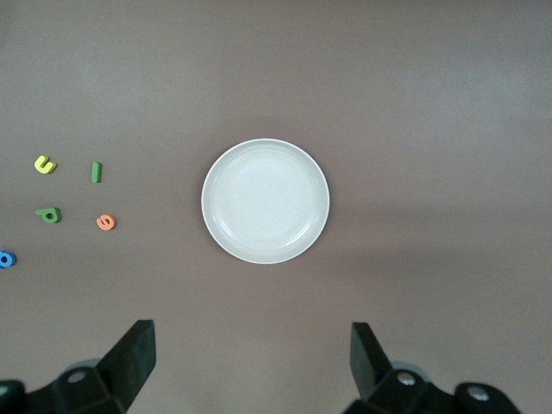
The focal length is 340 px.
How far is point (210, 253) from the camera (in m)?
0.558
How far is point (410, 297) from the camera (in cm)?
58.3
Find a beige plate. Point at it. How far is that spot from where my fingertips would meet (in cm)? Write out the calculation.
Where the fingertips would meet: at (256, 329), depth ≈ 16.4 cm
Beige plate: at (266, 201), depth ≈ 53.8 cm
Ahead = object depth - fingertip depth = 53.8 - 16.4 = 37.4 cm
Right of the fingertips ≈ -0.9 cm
Down from the fingertips ≈ -7.1 cm
Straight-line distance = sqrt(ahead^2 + right^2 + down^2) = sqrt(37.4^2 + (-0.9)^2 + (-7.1)^2) = 38.1 cm
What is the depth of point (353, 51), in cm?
49.7
